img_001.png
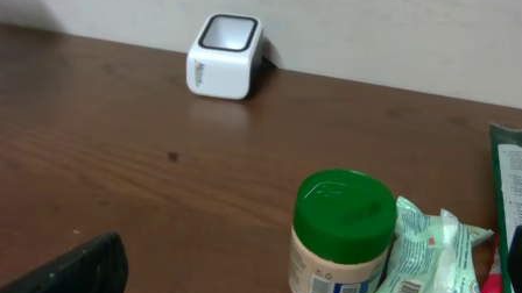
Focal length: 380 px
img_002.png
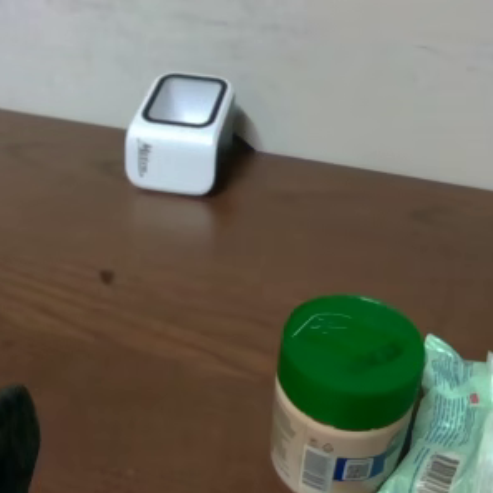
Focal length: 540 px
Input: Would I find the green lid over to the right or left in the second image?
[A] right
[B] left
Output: A
